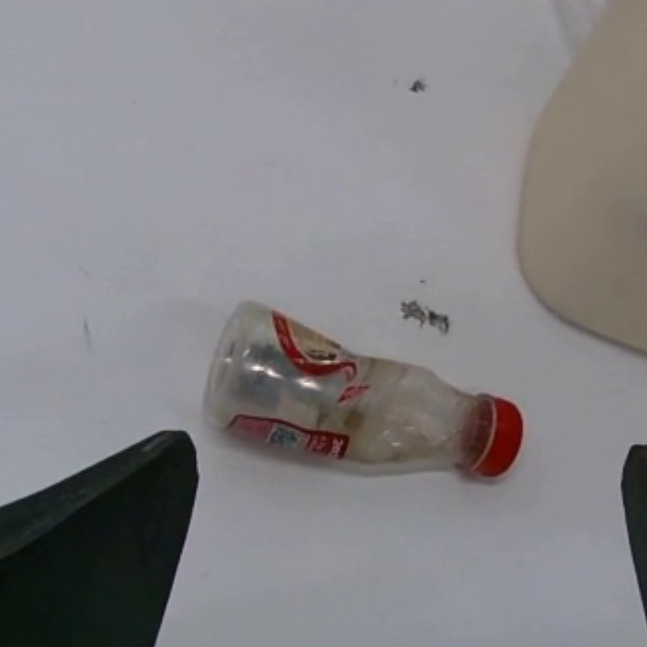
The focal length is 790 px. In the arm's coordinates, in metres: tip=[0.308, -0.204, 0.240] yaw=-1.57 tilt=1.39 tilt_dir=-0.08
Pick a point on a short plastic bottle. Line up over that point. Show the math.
Short plastic bottle: at (287, 387)
Spot straight below the gripper: (211, 634)
Offset right in the picture ≈ 0.009 m
Offset up in the picture ≈ 0.092 m
Picture right, in the arm's axes = (cos(yaw), sin(yaw)) = (cos(-1.57), sin(-1.57)) = (0.001, -1.000)
Picture up, in the arm's axes = (-sin(yaw), cos(yaw)) = (1.000, 0.001)
Move = offset right · picture right + offset up · picture up = 0.009 · (0.001, -1.000) + 0.092 · (1.000, 0.001) = (0.092, -0.009) m
New position = tip + move = (0.308, -0.204) + (0.092, -0.009) = (0.400, -0.213) m
Length of the move = √(0.092² + (-0.009)²) = 0.092 m
Lined up to begin with (within 0.02 m)? 0.092 ≥ 0.02, so no
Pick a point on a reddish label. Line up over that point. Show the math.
Reddish label: at (279, 433)
Spot straight below the gripper: (211, 634)
Offset right in the picture ≈ 0.012 m
Offset up in the picture ≈ 0.080 m
Picture right, in the arm's axes = (cos(yaw), sin(yaw)) = (cos(-1.57), sin(-1.57)) = (0.001, -1.000)
Picture up, in the arm's axes = (-sin(yaw), cos(yaw)) = (1.000, 0.001)
Move = offset right · picture right + offset up · picture up = 0.012 · (0.001, -1.000) + 0.080 · (1.000, 0.001) = (0.080, -0.012) m
New position = tip + move = (0.308, -0.204) + (0.080, -0.012) = (0.388, -0.216) m
Length of the move = √(0.080² + (-0.012)²) = 0.081 m
Lined up to begin with (within 0.02 m)? 0.081 ≥ 0.02, so no
